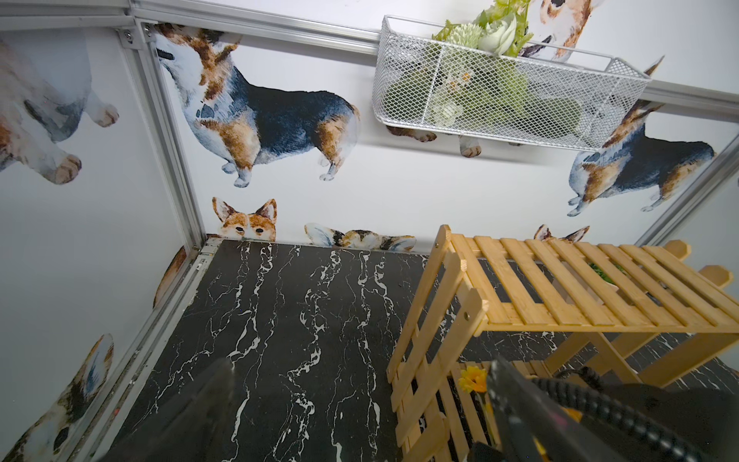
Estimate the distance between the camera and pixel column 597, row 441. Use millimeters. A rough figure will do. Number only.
61
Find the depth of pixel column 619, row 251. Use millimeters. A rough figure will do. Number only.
295
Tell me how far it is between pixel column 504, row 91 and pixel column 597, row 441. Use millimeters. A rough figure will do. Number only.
412
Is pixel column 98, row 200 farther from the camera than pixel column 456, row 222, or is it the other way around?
pixel column 456, row 222
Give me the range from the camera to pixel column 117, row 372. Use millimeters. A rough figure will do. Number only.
417
